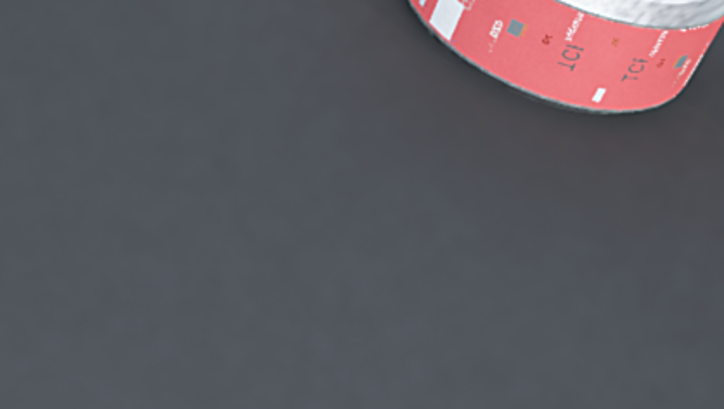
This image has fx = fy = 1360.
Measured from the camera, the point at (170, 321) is 25.6 centimeters away.
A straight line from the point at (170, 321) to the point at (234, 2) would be 11.3 centimeters long.
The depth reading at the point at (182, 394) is 24.3 centimeters.
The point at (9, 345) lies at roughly 23.9 centimeters from the camera.
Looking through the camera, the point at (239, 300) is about 26.6 centimeters away.
